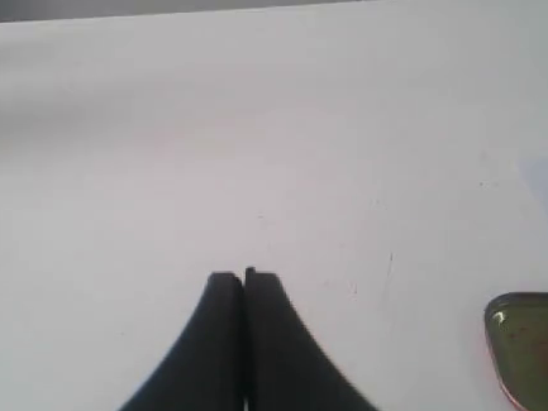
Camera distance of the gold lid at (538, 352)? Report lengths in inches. 14.7 inches
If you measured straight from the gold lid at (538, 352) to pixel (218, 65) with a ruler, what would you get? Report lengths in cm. 40.4 centimeters
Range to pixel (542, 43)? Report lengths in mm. 674 millimeters
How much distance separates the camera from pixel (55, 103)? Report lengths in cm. 57.8 centimeters
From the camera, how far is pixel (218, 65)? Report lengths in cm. 63.6 centimeters
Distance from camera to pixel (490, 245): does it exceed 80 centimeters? Nope
